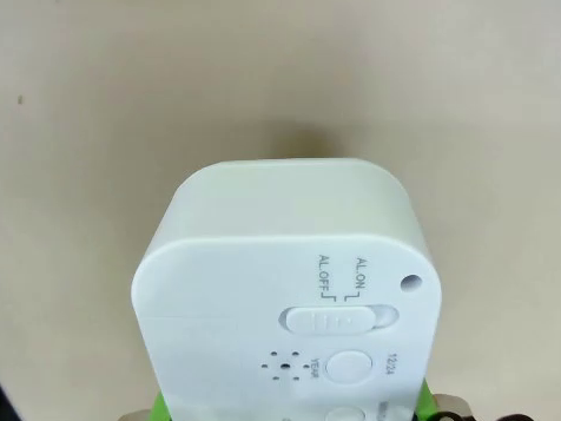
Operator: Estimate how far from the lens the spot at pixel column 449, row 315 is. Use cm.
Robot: 19.5
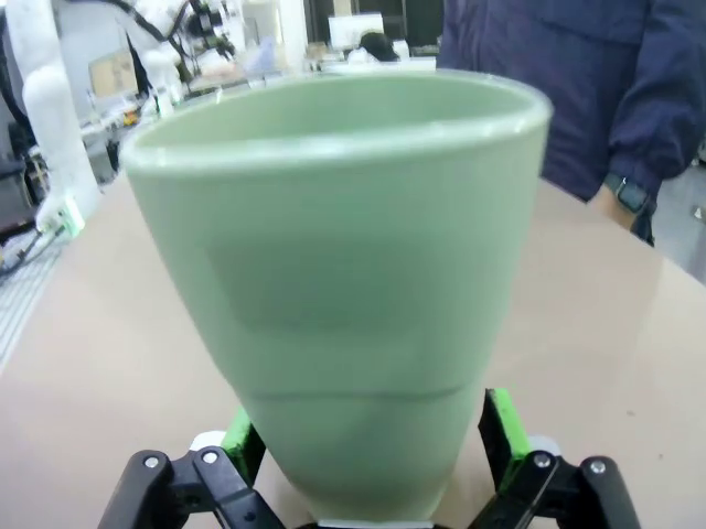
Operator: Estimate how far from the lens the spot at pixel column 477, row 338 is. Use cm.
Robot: 7.3
